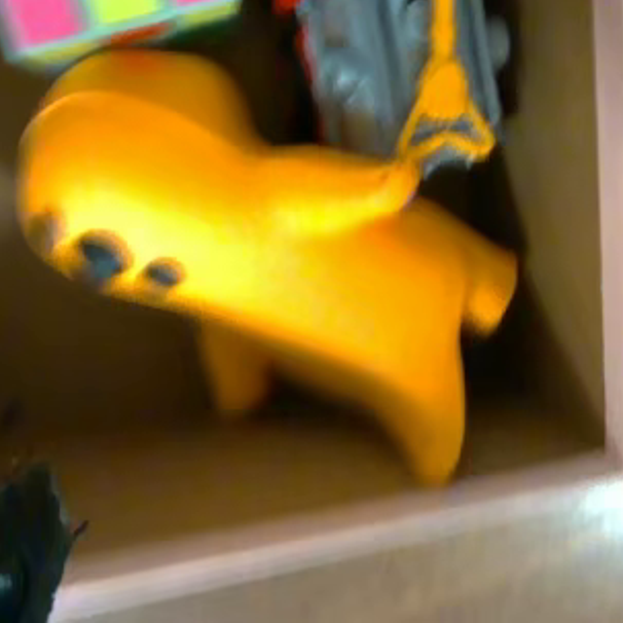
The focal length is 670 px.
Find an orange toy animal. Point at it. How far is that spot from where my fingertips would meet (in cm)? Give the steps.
Where the fingertips would meet: pixel (372, 491), depth ~ 9.5 cm
Orange toy animal: pixel (280, 241), depth ~ 17.0 cm
Ahead = object depth - fingertip depth = 17.0 - 9.5 = 7.5 cm
Right of the fingertips ~ -2.4 cm
Down from the fingertips ~ -3.7 cm
Total distance = sqrt(ahead**2 + right**2 + down**2) = sqrt(7.5**2 + (-2.4)**2 + (-3.7)**2) = 8.7 cm
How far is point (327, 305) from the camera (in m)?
0.17
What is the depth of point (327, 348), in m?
0.18
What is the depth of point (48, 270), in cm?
22.4
